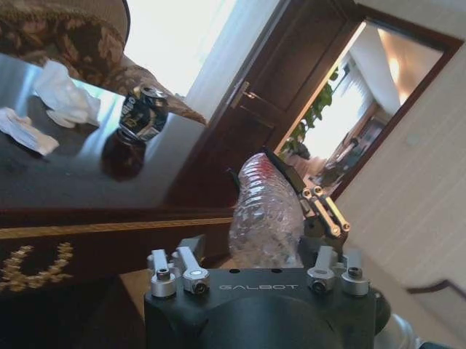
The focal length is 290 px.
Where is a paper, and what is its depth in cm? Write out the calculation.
Pixel: (17, 126)
Opposite edges: (19, 142), (31, 123)
Apparent size = sqrt((31 - 19)**2 + (142 - 123)**2) = 22 px
Actual size ~ 2.8 cm
Depth = focal length * actual size / apparent size = 290 * 2.8 / 22 = 36.9 cm
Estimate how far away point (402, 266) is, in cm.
213.5
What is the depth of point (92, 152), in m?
0.426
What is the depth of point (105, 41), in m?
1.528
